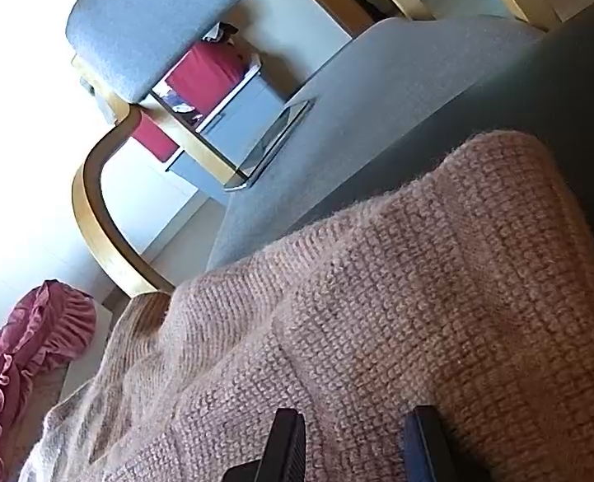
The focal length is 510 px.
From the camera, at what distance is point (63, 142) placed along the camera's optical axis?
2.446 meters

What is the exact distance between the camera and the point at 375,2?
8.452 ft

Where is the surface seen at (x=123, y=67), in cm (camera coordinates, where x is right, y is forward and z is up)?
(-30.1, 80.1, 30.2)

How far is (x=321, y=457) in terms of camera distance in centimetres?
13.2

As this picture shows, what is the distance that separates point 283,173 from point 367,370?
49.8cm

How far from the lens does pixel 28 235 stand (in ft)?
8.743

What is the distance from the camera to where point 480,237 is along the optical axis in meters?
0.134

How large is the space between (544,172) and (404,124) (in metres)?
0.343

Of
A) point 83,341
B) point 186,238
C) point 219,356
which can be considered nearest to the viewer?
point 219,356

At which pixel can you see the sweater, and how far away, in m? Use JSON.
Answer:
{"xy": [399, 321], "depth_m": 0.137}

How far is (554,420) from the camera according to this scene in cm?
9.5

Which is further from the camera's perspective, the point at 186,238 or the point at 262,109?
the point at 186,238

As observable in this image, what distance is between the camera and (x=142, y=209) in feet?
8.827

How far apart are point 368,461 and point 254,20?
243.2 cm

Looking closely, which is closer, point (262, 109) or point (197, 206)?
point (262, 109)

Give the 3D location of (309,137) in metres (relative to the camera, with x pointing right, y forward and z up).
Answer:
(0.014, 0.632, 0.132)

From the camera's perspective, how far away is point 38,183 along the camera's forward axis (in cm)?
253.0

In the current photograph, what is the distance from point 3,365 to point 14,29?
1.636 meters
